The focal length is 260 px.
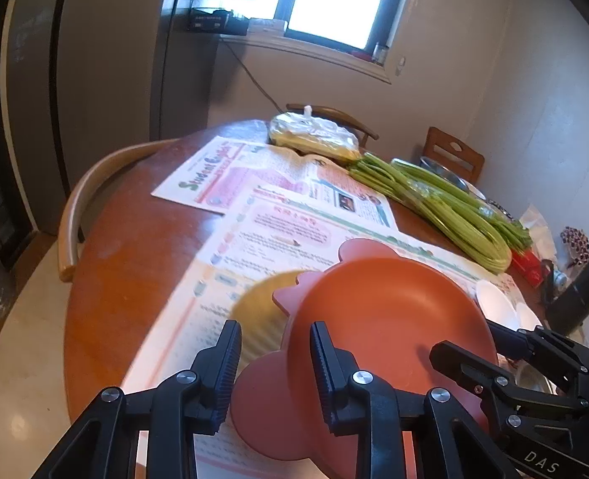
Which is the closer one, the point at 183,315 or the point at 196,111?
the point at 183,315

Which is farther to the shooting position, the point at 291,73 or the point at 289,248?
the point at 291,73

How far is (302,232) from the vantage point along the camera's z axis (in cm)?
33.2

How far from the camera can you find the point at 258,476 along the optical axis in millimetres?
121

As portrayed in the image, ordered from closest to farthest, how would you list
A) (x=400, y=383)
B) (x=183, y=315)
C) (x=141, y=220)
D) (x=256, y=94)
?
(x=400, y=383)
(x=183, y=315)
(x=141, y=220)
(x=256, y=94)

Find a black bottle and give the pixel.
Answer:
(582,293)

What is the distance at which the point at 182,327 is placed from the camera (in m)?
0.19

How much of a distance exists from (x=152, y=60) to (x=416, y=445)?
89.2 centimetres

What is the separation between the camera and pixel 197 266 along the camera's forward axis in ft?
0.80

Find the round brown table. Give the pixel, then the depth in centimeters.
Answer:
(124, 267), 21.9 centimeters

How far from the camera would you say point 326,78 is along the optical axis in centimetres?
116.6

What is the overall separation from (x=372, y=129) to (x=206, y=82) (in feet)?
3.01

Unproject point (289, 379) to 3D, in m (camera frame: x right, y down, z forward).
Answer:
(-0.001, 0.061, 0.102)

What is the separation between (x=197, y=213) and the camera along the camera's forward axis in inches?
12.16

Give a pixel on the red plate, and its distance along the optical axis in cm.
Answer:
(389, 310), 16.0 cm

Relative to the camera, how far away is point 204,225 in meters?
0.29

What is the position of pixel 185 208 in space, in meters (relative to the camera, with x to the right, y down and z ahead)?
(-0.139, -0.042, 0.311)

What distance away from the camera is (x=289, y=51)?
3.510 ft

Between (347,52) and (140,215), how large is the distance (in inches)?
53.79

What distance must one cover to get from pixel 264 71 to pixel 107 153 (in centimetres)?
86.1
